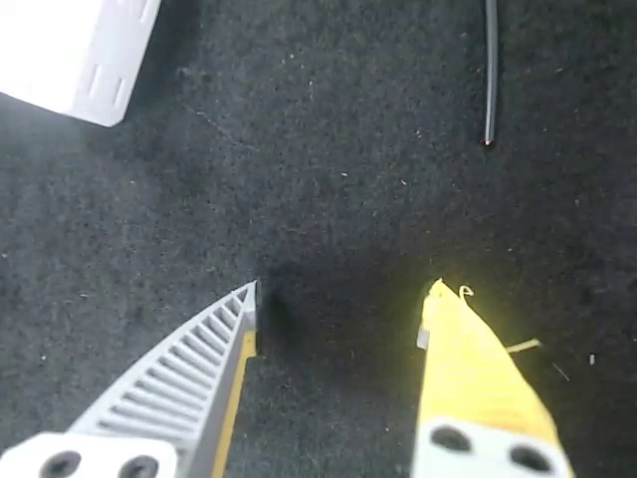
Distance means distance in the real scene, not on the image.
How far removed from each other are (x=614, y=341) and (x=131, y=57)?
14.5 cm

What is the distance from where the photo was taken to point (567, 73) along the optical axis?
0.113 metres

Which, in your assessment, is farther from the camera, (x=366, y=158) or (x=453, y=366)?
(x=366, y=158)

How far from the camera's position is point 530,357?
12.2 cm

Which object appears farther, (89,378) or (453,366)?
(89,378)

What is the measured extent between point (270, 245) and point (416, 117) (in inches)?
2.00

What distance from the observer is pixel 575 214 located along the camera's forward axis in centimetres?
11.7

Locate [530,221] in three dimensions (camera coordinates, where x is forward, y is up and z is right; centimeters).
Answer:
(11.8, 0.3, 5.8)

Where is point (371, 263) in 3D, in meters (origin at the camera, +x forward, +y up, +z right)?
(0.122, -0.008, 0.017)

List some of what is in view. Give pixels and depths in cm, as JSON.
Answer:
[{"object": "white socket", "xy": [75, 46], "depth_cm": 10.0}]

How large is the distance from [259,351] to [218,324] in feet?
0.081

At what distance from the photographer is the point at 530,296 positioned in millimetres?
120

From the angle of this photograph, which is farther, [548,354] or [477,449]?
[548,354]

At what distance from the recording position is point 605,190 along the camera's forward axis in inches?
4.57

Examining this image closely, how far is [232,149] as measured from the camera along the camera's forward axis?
0.120 meters

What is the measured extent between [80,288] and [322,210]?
0.234 feet

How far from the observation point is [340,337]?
0.124 metres

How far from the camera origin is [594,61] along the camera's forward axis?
0.370 feet
